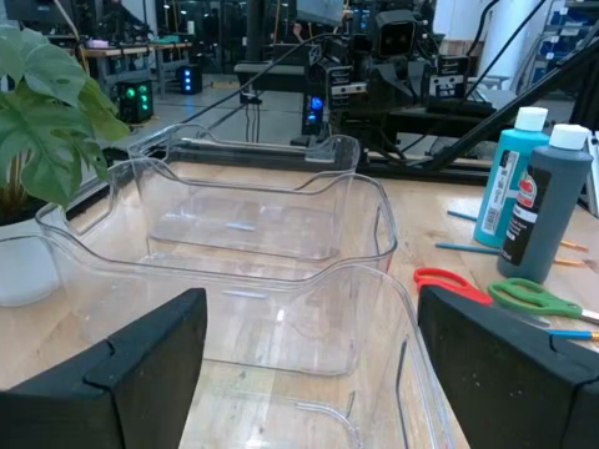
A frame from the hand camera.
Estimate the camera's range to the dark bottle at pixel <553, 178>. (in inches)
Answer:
14.7 inches
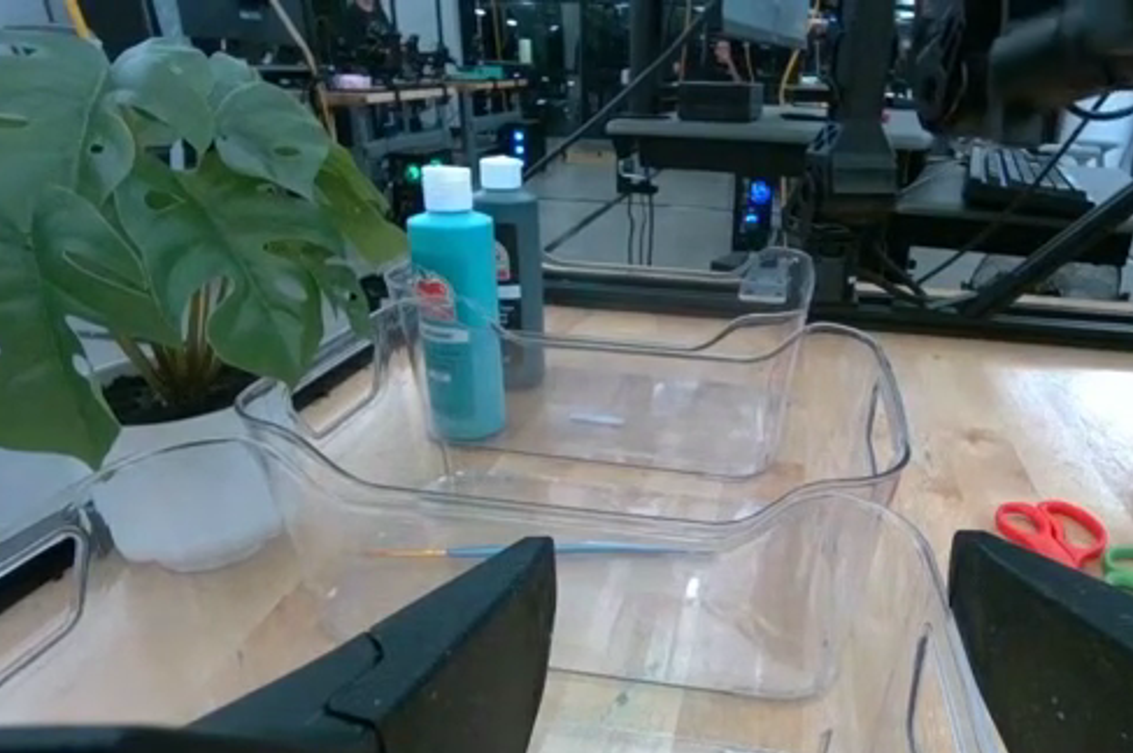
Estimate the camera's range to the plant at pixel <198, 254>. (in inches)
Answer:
10.2 inches
